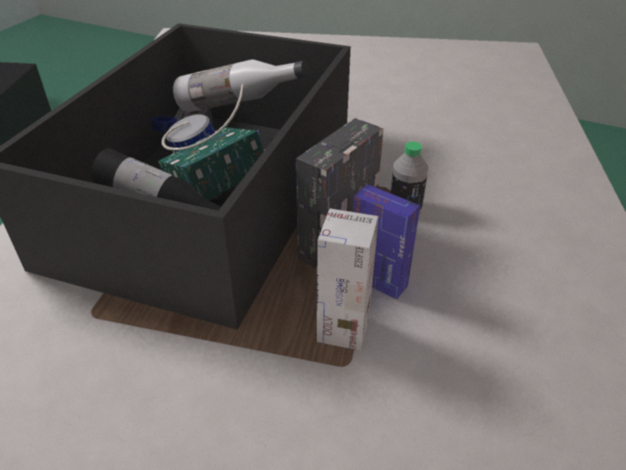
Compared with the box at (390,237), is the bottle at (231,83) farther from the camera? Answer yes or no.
yes
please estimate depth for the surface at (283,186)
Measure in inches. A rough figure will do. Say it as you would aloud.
thirty-seven inches
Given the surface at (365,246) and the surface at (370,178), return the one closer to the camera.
the surface at (365,246)
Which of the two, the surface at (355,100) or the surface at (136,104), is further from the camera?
the surface at (355,100)
